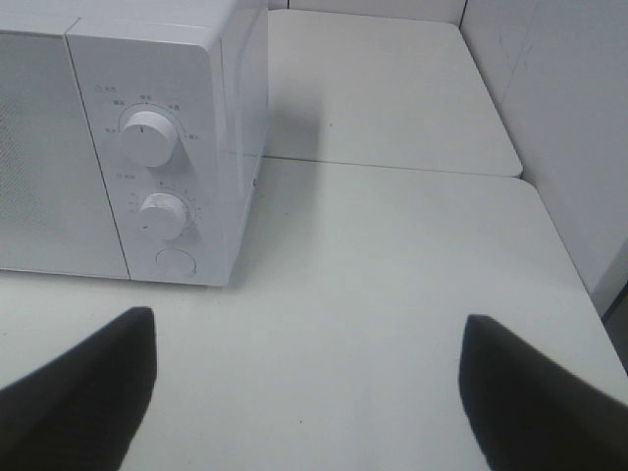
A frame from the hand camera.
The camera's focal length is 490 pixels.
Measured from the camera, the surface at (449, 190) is 24.9 in away.
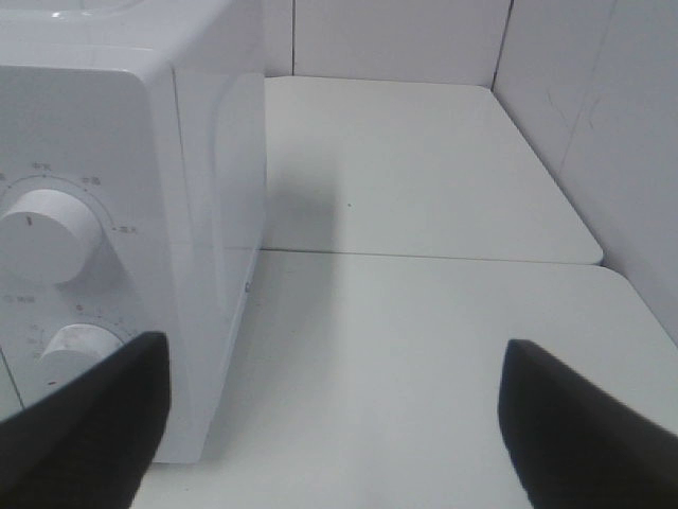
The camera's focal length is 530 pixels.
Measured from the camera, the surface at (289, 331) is 17.5 in away.
